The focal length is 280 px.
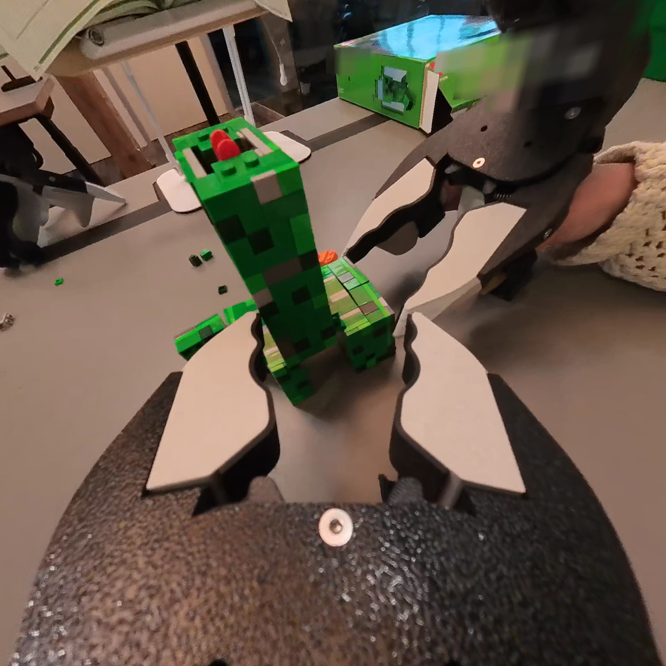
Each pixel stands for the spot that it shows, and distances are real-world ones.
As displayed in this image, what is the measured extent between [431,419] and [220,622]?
57 mm

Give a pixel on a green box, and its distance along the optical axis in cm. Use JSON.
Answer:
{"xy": [389, 86], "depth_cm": 43.3}

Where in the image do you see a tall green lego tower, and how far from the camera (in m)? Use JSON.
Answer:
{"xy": [266, 259], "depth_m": 0.105}

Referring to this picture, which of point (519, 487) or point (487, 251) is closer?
point (519, 487)

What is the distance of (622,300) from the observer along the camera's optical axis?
20.3cm

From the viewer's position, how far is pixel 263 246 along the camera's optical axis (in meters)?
0.101

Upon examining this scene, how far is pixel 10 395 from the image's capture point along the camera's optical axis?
0.240 meters

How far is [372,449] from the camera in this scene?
0.559ft

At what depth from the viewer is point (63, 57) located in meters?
0.274

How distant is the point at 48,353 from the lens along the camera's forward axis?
26.4 centimetres

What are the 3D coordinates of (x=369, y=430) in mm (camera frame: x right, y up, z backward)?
(23, -62, -177)

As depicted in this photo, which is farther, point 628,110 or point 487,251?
point 628,110

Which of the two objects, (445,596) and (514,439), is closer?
(445,596)

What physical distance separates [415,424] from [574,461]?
14.2cm

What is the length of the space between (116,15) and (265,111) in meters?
3.424

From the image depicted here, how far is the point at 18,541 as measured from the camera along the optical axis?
0.170 metres

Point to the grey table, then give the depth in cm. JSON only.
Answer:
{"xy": [90, 360], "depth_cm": 25.0}

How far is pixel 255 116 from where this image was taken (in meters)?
2.975

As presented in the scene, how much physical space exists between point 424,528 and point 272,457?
0.042 m

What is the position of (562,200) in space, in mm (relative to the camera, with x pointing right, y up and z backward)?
(109, 63, -133)
